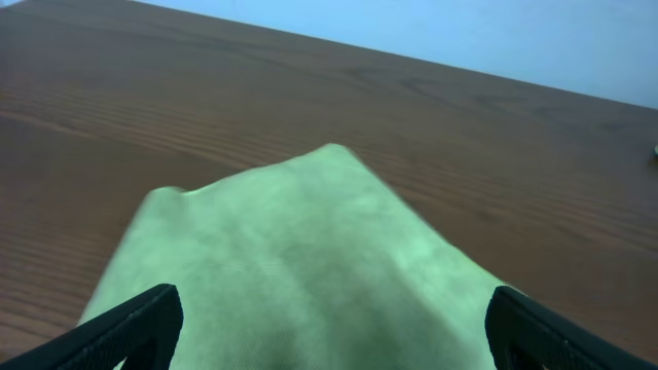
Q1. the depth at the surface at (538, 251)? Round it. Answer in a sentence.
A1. From the lens, the surface at (538, 251) is about 12 in away.

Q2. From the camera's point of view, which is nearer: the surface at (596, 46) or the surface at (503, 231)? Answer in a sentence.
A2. Of the surface at (596, 46) and the surface at (503, 231), nearest the camera position is the surface at (503, 231).

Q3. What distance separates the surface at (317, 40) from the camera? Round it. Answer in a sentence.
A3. The range from the camera to the surface at (317, 40) is 22 in.

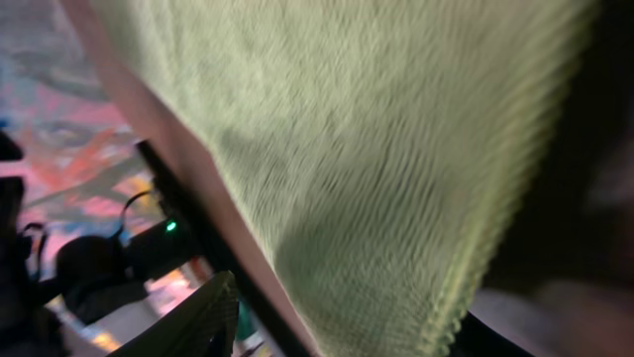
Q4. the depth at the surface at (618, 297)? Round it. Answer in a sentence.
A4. From the lens, the surface at (618, 297) is about 2 in away.

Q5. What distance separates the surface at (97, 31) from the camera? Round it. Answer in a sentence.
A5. The range from the camera to the surface at (97, 31) is 15 in.

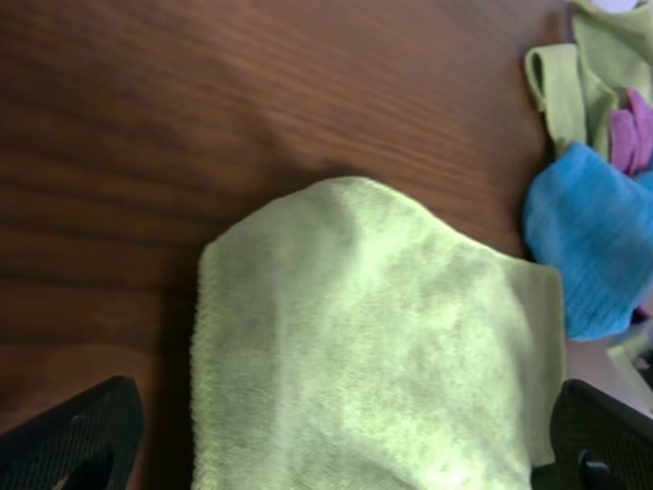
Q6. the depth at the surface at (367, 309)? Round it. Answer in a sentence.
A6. From the lens, the surface at (367, 309) is about 7 in away.

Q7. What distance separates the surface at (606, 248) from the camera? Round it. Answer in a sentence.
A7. The range from the camera to the surface at (606, 248) is 14 in.

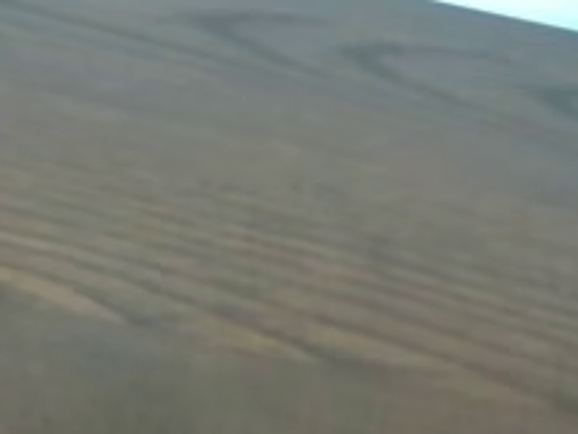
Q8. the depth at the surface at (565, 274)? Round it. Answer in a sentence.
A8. From the lens, the surface at (565, 274) is about 16 in away.

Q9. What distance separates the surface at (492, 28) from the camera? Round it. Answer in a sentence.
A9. The range from the camera to the surface at (492, 28) is 23 in.

